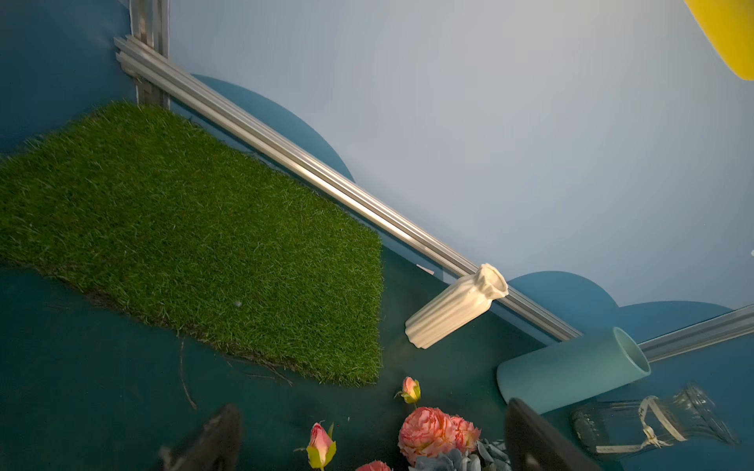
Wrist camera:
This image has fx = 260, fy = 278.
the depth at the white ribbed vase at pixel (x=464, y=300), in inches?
Approximately 14.3 in.

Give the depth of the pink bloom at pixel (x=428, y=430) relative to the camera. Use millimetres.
Approximately 316 mm.

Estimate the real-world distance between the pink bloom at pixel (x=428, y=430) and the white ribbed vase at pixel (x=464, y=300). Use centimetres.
Approximately 15.8 cm.

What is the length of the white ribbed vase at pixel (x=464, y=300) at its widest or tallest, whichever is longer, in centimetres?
Approximately 17.3 cm.

